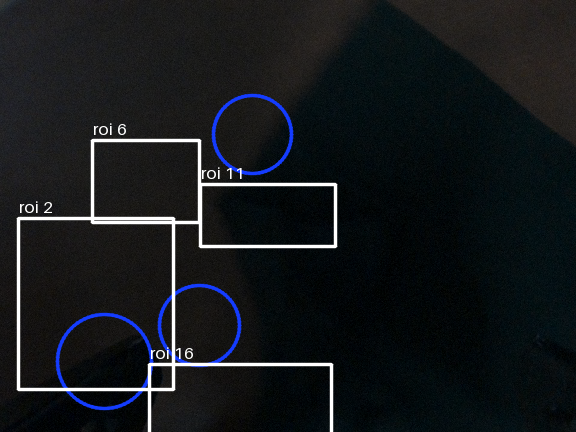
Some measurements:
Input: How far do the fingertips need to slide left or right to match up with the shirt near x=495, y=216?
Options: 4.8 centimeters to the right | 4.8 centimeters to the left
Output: 4.8 centimeters to the right
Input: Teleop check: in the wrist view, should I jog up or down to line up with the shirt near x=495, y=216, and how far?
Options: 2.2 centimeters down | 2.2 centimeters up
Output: 2.2 centimeters up
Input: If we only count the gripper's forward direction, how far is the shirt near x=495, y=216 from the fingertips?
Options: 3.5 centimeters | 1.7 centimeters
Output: 3.5 centimeters
